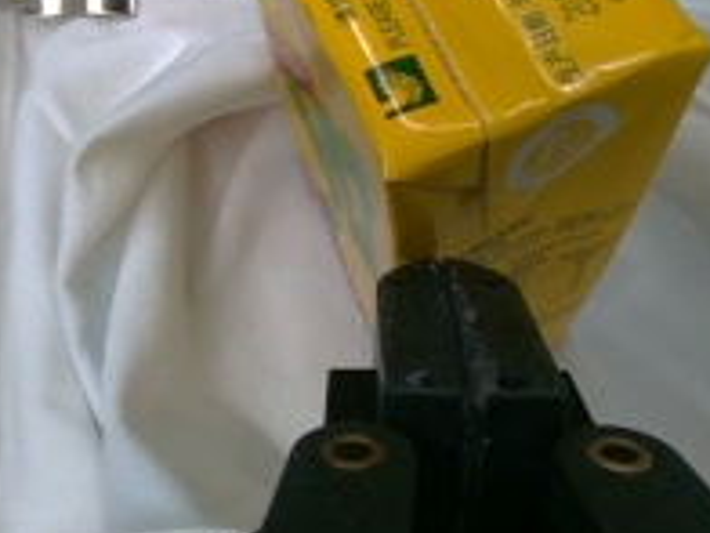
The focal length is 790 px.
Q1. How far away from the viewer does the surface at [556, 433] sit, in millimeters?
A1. 73

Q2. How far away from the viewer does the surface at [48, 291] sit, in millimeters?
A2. 164

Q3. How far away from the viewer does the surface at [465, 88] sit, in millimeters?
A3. 85

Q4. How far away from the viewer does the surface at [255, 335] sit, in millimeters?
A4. 185

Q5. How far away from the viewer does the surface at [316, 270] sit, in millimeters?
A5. 190

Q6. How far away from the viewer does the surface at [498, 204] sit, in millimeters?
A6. 85

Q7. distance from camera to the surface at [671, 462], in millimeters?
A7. 69

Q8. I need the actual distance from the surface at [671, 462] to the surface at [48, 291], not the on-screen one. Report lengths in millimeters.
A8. 132

